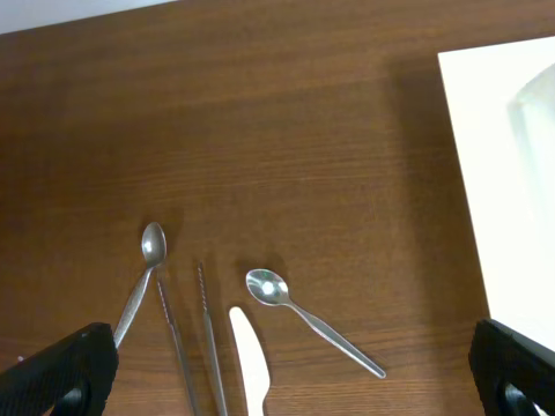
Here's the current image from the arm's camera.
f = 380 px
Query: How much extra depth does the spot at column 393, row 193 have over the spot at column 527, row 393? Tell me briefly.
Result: Roughly 26.7 cm.
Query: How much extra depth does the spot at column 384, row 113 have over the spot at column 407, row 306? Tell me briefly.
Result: Roughly 5.1 cm.
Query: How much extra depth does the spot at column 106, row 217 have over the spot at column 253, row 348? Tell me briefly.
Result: Roughly 6.8 cm.
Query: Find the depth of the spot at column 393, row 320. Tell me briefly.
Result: Depth: 30.9 cm.
